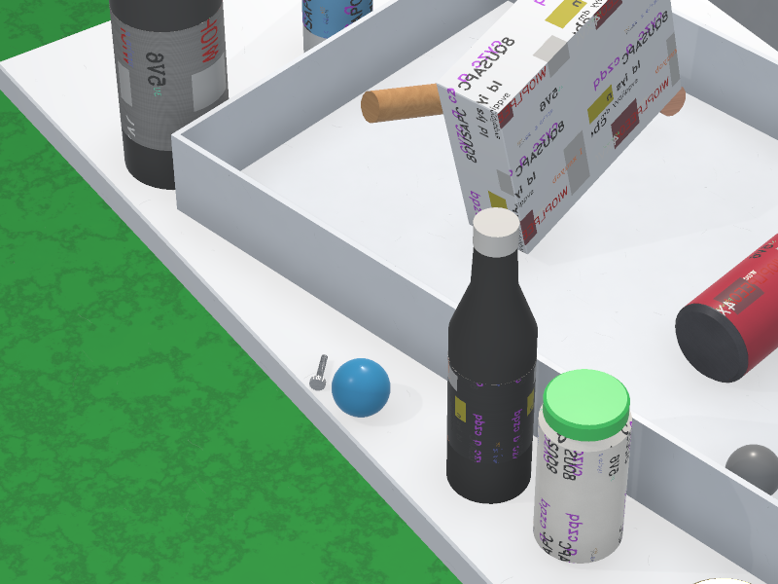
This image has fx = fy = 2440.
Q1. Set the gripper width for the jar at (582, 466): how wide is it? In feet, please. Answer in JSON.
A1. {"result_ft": 0.2}

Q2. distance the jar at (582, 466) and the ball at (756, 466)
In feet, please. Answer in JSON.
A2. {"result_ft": 0.5}

